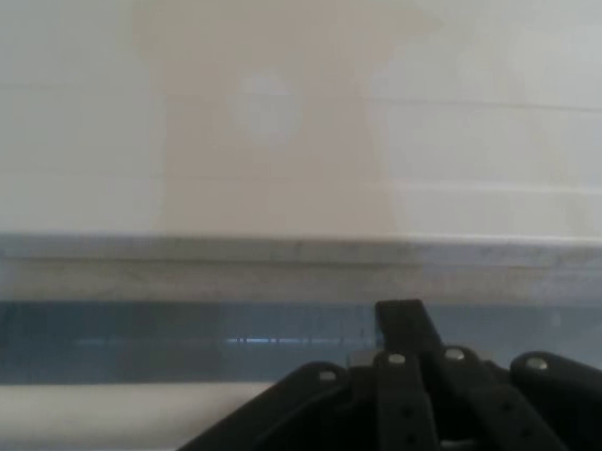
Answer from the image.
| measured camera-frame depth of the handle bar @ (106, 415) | 6.9 inches |
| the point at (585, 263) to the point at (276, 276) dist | 4.0 inches |
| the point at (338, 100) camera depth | 8.7 inches |
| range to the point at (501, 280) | 8.9 inches |
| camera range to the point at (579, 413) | 5.2 inches |
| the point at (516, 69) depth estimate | 9.3 inches |
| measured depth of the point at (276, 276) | 8.4 inches |
